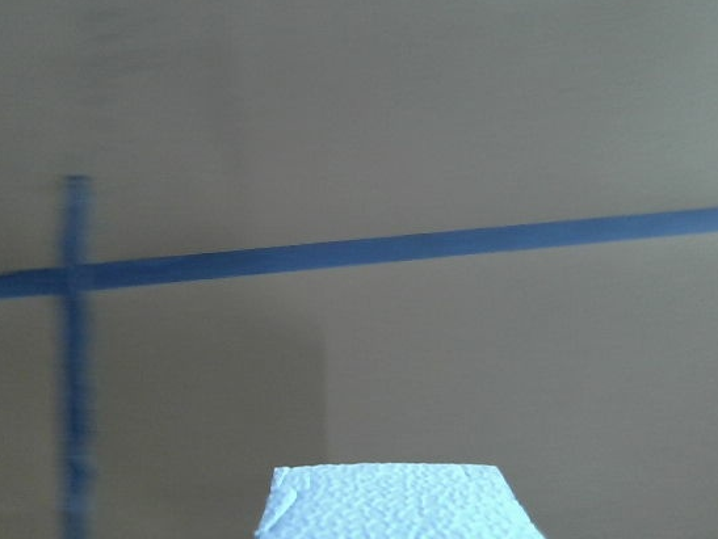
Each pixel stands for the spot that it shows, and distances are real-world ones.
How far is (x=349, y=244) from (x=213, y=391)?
0.232ft

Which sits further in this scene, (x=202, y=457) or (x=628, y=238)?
(x=628, y=238)

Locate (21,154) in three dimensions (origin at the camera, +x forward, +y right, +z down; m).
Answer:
(0.209, -0.116, -0.040)

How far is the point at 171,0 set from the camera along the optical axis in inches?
8.45

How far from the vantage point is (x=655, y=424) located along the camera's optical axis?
0.761 feet

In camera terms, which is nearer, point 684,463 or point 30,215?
point 30,215

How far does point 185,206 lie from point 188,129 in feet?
0.090

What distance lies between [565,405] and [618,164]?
0.093 meters

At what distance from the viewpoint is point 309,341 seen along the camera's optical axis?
0.217 m

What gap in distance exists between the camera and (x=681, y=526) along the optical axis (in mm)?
232

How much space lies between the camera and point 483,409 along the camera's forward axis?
0.225 m

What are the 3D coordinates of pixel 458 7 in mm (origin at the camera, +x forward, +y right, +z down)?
(227, 37, -97)

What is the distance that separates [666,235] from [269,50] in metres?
0.164

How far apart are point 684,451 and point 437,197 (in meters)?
0.135

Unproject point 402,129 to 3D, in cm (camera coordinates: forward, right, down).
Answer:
(22.4, 1.6, -5.1)

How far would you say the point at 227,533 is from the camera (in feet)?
0.694

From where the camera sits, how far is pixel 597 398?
0.230 meters

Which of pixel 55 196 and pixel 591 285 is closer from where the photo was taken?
pixel 55 196

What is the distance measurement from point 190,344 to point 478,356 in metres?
0.103

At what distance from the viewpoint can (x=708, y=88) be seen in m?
0.237

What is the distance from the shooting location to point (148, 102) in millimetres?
213
